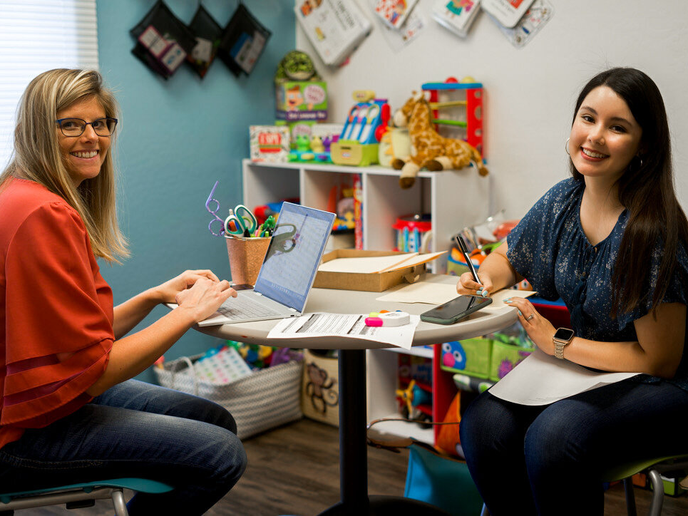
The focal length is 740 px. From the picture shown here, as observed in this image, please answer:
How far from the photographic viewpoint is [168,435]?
1.41m

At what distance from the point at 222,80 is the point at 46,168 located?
178 centimetres

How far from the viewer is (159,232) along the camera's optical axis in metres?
3.00

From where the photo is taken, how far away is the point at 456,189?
2638mm

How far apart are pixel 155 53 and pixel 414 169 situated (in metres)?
1.11

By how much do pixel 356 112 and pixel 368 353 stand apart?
0.97 metres

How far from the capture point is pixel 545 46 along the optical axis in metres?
2.58

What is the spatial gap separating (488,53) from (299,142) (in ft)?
2.91

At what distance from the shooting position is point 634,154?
62.2 inches

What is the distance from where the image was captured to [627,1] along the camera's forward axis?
7.76ft

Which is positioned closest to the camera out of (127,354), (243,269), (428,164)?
(127,354)

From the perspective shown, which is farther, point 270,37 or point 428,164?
point 270,37

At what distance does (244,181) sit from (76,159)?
5.51 feet

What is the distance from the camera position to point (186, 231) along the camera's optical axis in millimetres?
3096

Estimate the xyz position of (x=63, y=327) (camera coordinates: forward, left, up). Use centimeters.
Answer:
(128, 49, -12)

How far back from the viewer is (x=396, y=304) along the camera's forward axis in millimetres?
1671

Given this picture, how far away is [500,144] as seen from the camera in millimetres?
2757

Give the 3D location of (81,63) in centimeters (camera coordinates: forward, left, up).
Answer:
(266, 95, 70)

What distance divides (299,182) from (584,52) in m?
1.39

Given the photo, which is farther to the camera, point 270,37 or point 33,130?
point 270,37

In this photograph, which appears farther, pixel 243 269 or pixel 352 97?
pixel 352 97

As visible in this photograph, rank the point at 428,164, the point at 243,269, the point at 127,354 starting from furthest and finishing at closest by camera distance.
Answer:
the point at 428,164
the point at 243,269
the point at 127,354

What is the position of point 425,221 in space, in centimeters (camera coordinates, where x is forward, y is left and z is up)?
(279, -31, 14)
